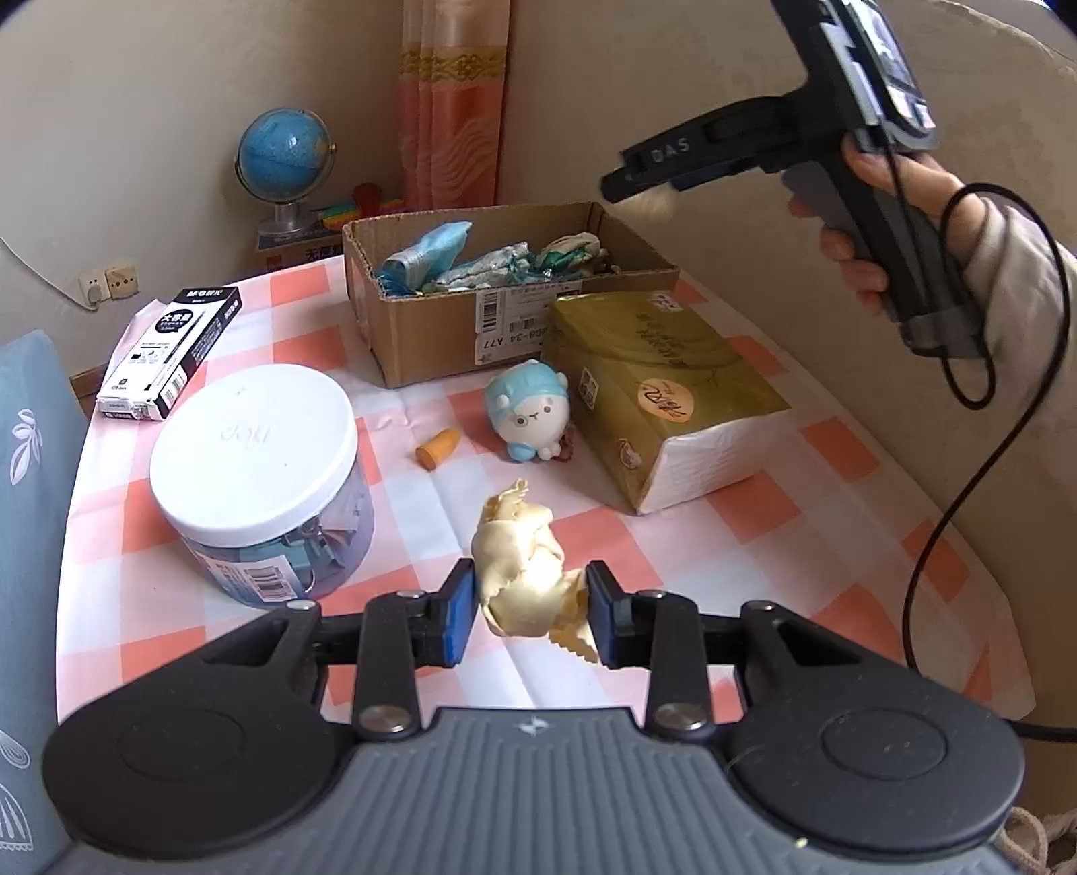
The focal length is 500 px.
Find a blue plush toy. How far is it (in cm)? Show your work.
Pixel: (529, 418)
Endpoints: (522, 363), (535, 458)
Span in the image = √((535 - 522)² + (458 - 363)²) = 96 px
True span ≈ 5.3 cm
Distance = focal length × true span / span in the image = 500 × 5.3 / 96 = 27.6 cm
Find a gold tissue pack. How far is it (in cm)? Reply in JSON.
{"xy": [660, 391], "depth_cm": 24.8}
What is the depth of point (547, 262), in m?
0.364
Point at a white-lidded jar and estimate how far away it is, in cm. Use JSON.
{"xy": [260, 472], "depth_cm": 17.8}
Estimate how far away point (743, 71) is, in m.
0.339
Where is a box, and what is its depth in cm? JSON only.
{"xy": [445, 324], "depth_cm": 29.8}
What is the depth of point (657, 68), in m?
0.428
